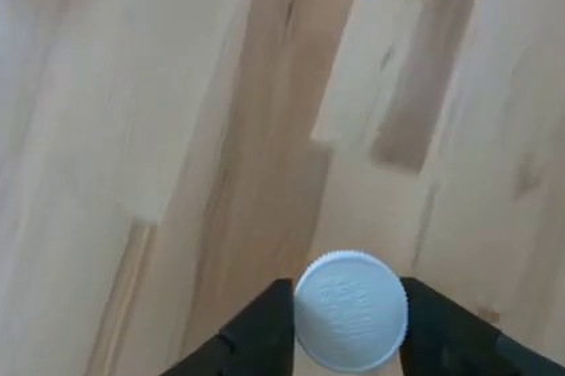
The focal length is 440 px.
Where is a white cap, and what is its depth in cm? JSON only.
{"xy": [350, 313], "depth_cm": 9.3}
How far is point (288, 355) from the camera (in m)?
0.090
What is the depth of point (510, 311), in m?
0.166
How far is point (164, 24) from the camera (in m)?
0.174
